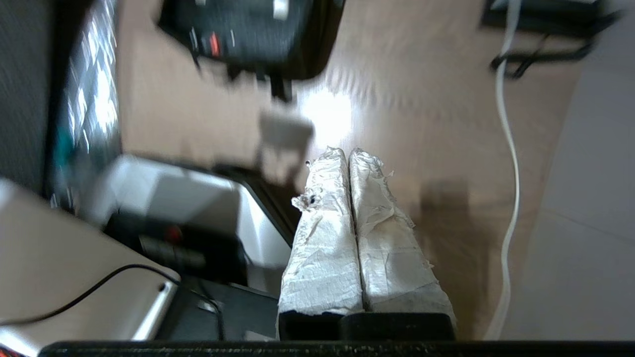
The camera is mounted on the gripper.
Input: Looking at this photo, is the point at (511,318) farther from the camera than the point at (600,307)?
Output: Yep
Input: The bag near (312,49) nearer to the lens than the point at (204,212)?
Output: Nope
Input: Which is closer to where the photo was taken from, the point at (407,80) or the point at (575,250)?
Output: The point at (575,250)
